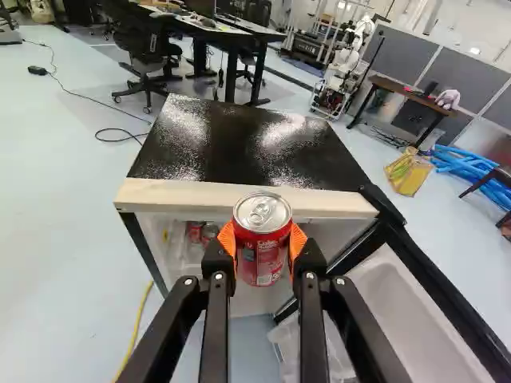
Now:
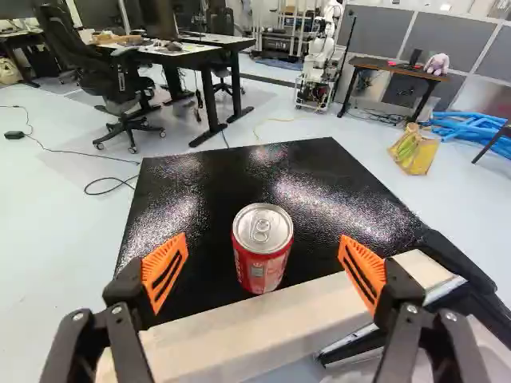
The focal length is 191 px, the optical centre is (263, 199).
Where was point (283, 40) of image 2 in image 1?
[314, 45]
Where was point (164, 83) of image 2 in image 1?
[191, 57]
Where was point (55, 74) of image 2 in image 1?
[87, 24]
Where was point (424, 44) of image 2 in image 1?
[441, 78]
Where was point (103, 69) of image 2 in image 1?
[139, 27]
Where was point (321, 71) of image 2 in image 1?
[341, 81]
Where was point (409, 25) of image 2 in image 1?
[431, 58]
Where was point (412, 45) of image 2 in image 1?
[430, 77]
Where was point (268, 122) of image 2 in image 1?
hidden
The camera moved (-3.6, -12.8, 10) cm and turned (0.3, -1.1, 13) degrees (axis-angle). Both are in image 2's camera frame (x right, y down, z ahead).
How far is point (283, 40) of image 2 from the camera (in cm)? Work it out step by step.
Match in image 1: (314, 45)
Lens distortion: small
With the camera's turn undone = (314, 45) rotated by (-0.3, 1.1, -13) degrees = (282, 38)
Shift in y = 38 - 40 = -2 px, too small to triangulate
Estimated depth ≈ 450.1 cm
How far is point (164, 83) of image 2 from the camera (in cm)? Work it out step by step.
Match in image 1: (191, 57)
Lens distortion: small
With the camera's turn undone = (191, 57) rotated by (-0.3, 1.1, -13) degrees = (166, 79)
Shift in y = 79 - 83 = -4 px, too small to triangulate
Estimated depth ≈ 337.7 cm
